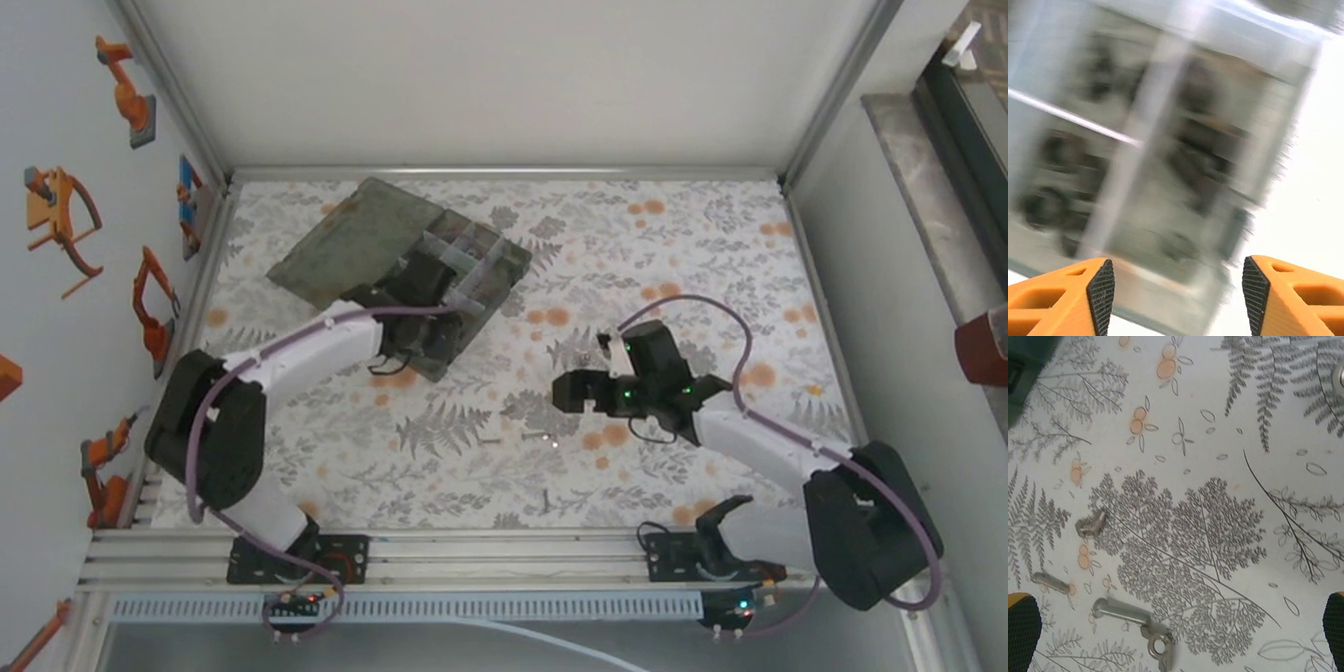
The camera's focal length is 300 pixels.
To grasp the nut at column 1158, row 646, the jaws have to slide left.
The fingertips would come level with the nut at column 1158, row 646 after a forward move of 0.044 m.
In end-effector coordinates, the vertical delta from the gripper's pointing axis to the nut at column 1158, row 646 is 0.076 m down.
